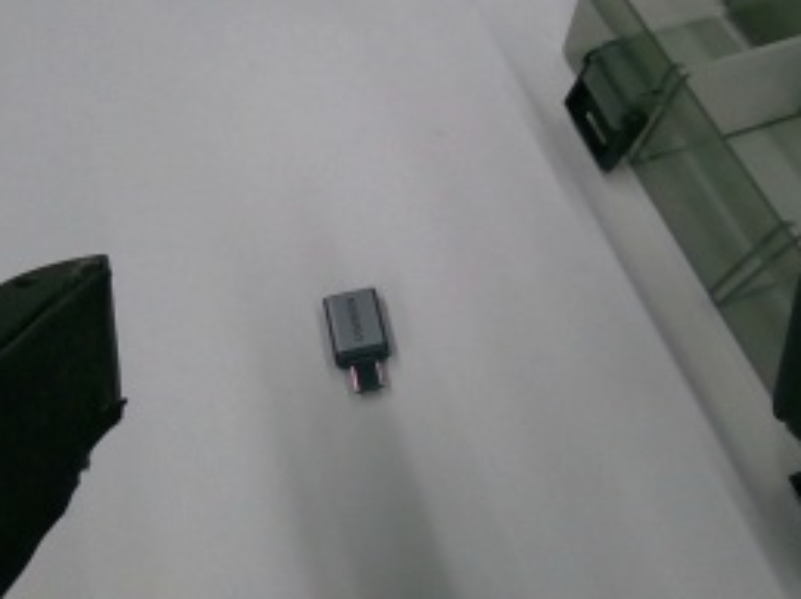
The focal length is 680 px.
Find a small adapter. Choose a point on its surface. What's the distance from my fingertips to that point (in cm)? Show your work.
Where the fingertips would meet: pixel (430, 278), depth: about 11.2 cm
Small adapter: pixel (358, 336), depth: about 17.2 cm
Ahead = object depth - fingertip depth = 17.2 - 11.2 = 6.0 cm
Right of the fingertips: about -1.3 cm
Down from the fingertips: about 1.9 cm
Total distance = sqrt(ahead^2 + right^2 + down^2) = sqrt(6.0^2 + (-1.3)^2 + 1.9^2) = 6.4 cm
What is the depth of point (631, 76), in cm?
17.9
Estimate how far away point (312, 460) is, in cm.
16.6
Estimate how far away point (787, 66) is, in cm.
18.3
